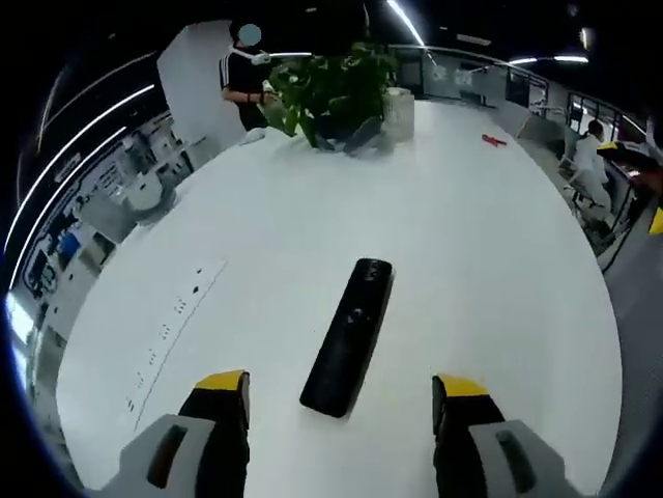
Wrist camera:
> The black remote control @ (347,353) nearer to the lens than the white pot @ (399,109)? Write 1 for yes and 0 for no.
1
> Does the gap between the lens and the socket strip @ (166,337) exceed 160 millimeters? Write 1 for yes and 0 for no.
1
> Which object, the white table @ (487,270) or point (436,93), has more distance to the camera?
Point (436,93)
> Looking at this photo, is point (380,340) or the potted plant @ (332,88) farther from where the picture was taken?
The potted plant @ (332,88)
